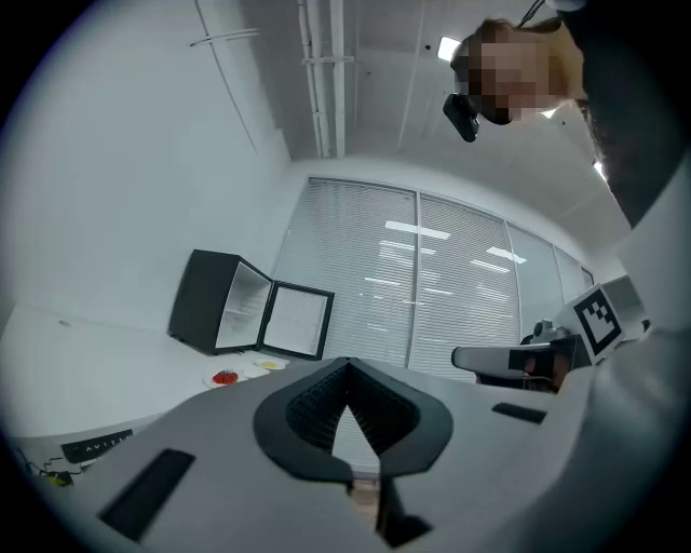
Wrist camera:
Give me the depth of point [259, 301].
Options: 22.9 centimeters | 101.9 centimeters | 37.6 centimeters | 61.9 centimeters
101.9 centimeters
I'd like the distance from the camera to point [416, 191].
Options: 302.8 centimeters | 142.9 centimeters
142.9 centimeters
Tell me the distance between the camera and point [406, 287].
Options: 117.4 centimeters | 65.2 centimeters
117.4 centimeters
ok so point [408, 391] and point [326, 226], which one is further away from the camera in this shot
Options: point [326, 226] | point [408, 391]
point [326, 226]
